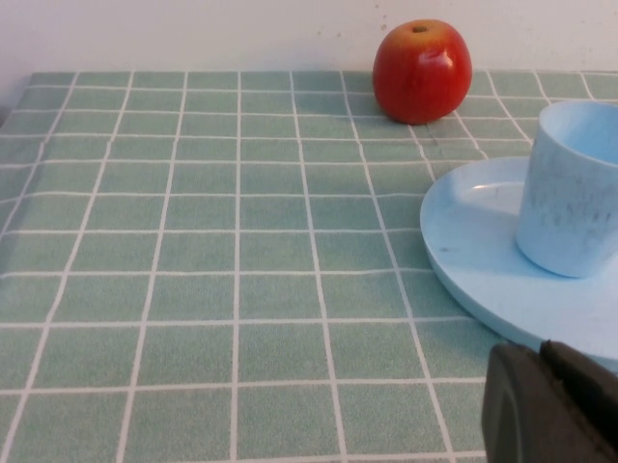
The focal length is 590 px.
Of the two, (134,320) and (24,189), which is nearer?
(134,320)

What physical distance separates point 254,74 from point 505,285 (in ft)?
1.140

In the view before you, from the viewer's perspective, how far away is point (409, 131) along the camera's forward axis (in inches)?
20.06

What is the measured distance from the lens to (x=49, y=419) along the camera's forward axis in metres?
0.273

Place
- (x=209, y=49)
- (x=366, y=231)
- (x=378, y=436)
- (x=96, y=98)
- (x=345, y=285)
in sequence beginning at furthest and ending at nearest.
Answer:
(x=209, y=49), (x=96, y=98), (x=366, y=231), (x=345, y=285), (x=378, y=436)

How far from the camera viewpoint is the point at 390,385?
0.972ft

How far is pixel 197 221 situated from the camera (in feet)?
1.296

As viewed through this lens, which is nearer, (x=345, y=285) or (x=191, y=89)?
(x=345, y=285)

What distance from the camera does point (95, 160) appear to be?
1.481 feet

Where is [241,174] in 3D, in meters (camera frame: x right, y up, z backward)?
(-0.053, 0.048, -0.444)

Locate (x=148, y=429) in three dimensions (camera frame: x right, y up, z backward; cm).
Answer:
(-7.5, -8.8, -27.1)

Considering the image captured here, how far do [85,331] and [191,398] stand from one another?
75 millimetres

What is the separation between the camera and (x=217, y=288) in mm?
344

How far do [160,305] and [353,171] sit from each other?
192mm

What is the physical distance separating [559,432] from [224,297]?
0.886ft

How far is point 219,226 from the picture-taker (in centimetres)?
39.2

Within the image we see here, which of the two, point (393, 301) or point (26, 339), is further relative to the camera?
point (393, 301)

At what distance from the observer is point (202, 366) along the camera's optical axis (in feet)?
0.984

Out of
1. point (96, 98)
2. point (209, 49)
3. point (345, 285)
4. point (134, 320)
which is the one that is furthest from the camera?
point (209, 49)

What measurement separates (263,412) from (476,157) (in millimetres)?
297

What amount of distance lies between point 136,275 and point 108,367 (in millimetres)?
69

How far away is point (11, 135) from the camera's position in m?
0.478

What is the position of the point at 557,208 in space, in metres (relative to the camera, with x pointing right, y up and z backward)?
(0.140, 0.016, -0.336)
